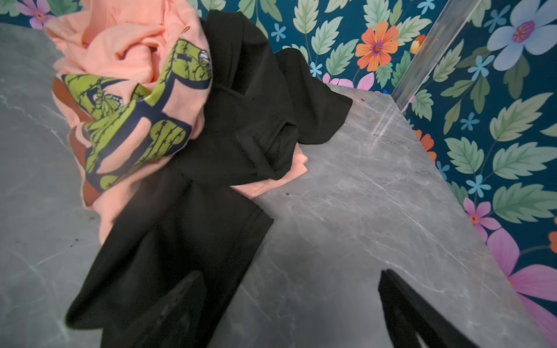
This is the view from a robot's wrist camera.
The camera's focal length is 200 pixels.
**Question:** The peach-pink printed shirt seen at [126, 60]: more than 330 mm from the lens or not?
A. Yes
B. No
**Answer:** B

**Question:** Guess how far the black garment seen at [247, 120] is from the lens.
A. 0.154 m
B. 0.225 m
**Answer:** B

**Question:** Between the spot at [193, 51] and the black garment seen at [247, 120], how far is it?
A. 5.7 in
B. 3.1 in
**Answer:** B

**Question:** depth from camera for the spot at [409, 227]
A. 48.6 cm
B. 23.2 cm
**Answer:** B

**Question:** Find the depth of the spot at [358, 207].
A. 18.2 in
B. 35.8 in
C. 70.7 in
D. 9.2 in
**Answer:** D

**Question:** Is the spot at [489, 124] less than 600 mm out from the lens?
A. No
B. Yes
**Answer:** B

